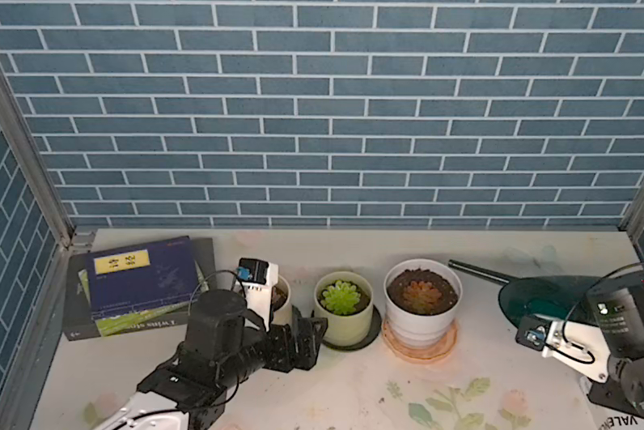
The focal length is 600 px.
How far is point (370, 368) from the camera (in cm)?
103.4
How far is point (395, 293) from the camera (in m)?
1.008
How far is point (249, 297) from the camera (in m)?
0.754
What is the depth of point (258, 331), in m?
0.763
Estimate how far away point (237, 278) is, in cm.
73.7
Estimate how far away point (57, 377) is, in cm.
101.8
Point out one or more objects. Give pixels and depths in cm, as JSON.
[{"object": "bright green succulent", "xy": [341, 296], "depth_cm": 100.7}, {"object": "dark blue Chinese book", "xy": [126, 279], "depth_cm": 105.0}]
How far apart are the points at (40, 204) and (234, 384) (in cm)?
70.8
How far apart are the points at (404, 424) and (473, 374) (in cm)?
15.3
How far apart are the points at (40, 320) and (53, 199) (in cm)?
24.2
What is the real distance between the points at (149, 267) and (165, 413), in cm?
52.9
